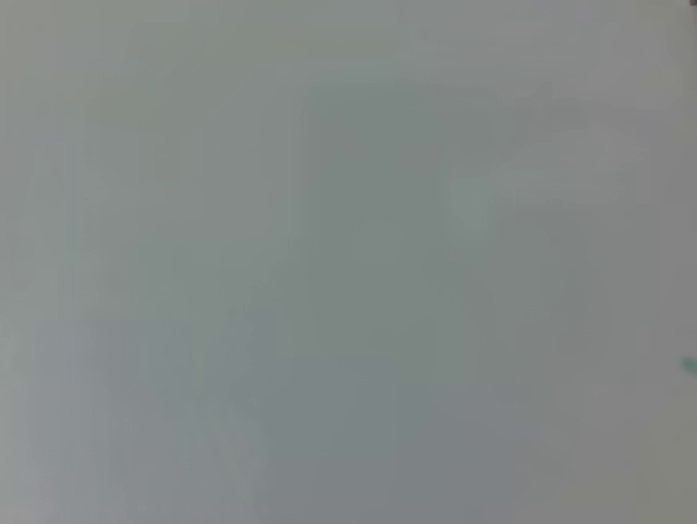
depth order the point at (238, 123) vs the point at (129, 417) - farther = the point at (238, 123)
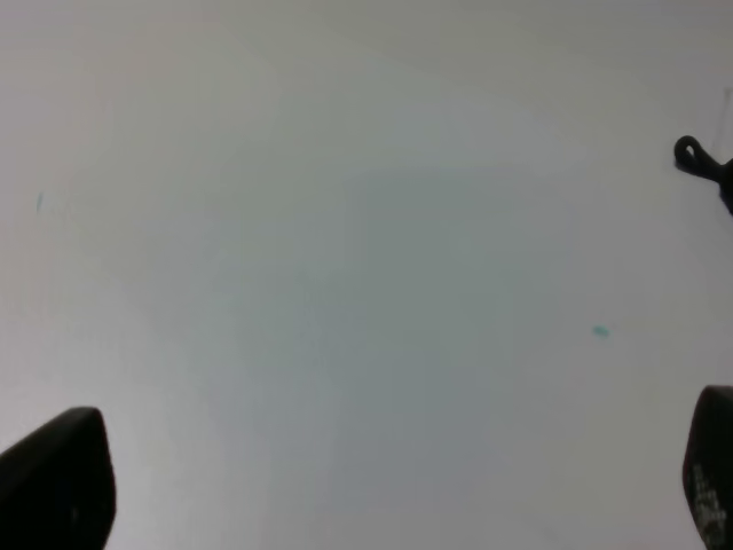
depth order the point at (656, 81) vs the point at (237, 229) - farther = the point at (656, 81)
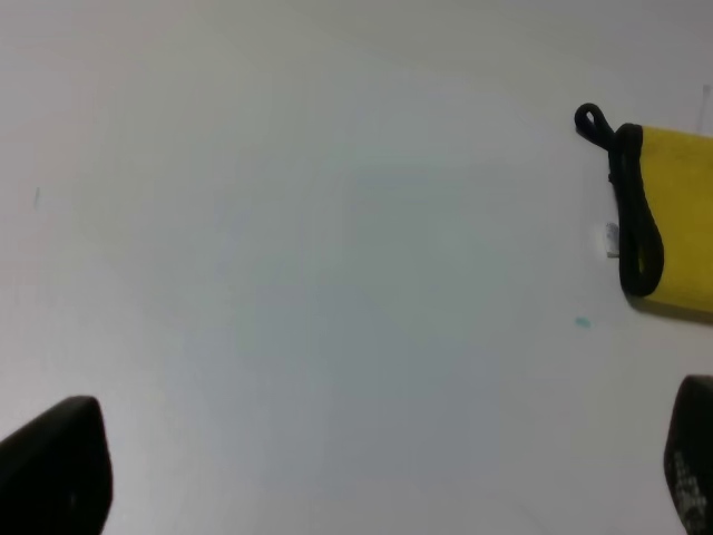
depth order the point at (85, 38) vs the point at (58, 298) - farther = the point at (85, 38)
